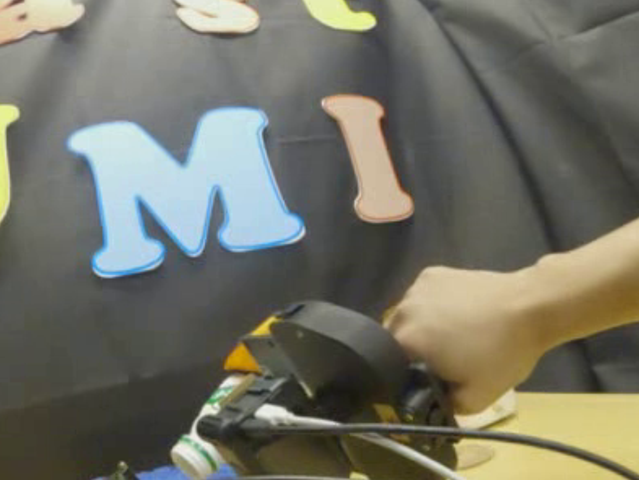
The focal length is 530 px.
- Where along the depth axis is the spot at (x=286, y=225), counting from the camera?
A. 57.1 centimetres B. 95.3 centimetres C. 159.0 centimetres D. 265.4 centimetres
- B.
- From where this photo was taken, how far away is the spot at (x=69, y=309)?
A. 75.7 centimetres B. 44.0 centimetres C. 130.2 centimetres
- A.
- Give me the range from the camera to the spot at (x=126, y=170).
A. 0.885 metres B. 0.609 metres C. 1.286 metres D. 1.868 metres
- A.
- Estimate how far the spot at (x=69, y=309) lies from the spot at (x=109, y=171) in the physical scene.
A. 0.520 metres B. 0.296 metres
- B.
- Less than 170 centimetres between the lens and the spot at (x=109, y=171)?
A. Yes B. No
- A.
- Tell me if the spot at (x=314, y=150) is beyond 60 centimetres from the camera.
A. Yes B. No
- A.
